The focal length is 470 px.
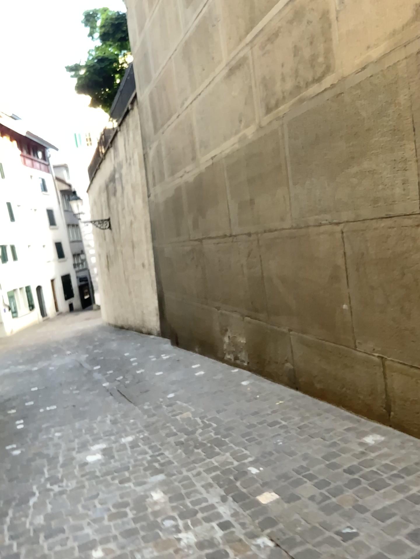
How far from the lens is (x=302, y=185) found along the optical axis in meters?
3.66

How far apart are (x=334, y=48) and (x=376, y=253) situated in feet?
4.44

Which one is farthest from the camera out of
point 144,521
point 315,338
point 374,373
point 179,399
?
point 179,399

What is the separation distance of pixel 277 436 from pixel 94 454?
4.55ft

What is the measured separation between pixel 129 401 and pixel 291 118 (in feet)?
10.5

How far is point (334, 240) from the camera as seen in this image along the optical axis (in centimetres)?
337

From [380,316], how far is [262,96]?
2.17 m

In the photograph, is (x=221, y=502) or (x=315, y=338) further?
(x=315, y=338)

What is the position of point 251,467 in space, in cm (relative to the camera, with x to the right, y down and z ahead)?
(26, 120, 290)

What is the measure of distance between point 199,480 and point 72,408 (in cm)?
251

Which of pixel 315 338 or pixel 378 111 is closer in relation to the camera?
pixel 378 111

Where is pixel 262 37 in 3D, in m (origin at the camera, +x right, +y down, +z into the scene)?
(0.44, -1.96, 3.90)

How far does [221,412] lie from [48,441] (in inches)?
58.8

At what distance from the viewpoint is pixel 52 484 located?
122 inches

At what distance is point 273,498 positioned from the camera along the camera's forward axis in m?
2.50

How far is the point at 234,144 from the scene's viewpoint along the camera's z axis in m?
4.75

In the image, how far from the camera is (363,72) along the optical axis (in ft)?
9.23

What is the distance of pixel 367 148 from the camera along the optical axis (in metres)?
2.87

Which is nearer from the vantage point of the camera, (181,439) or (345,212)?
(345,212)

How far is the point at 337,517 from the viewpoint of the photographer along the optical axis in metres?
2.22

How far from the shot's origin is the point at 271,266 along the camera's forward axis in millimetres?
4391

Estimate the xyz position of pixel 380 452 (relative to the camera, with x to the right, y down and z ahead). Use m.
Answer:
(1.00, 1.04, 2.74)

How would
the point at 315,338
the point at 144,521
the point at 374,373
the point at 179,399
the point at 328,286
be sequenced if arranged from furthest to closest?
the point at 179,399 > the point at 315,338 > the point at 328,286 > the point at 374,373 > the point at 144,521
